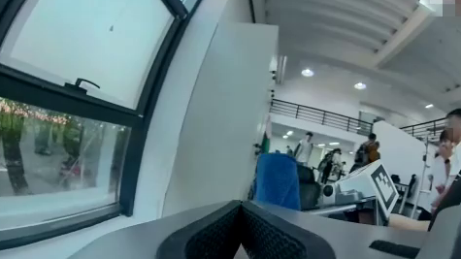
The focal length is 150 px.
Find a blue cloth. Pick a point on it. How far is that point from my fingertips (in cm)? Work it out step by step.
Where the fingertips would meet: pixel (247, 195), depth ~ 11.0 cm
Blue cloth: pixel (276, 178), depth ~ 13.1 cm
Forward = object depth - fingertip depth = 13.1 - 11.0 = 2.1 cm
Right of the fingertips ~ 2.8 cm
Down from the fingertips ~ -0.7 cm
Distance = sqrt(forward**2 + right**2 + down**2) = sqrt(2.1**2 + 2.8**2 + (-0.7)**2) = 3.6 cm
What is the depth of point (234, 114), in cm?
77.8
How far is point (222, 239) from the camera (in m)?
0.082
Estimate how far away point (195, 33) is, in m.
0.910
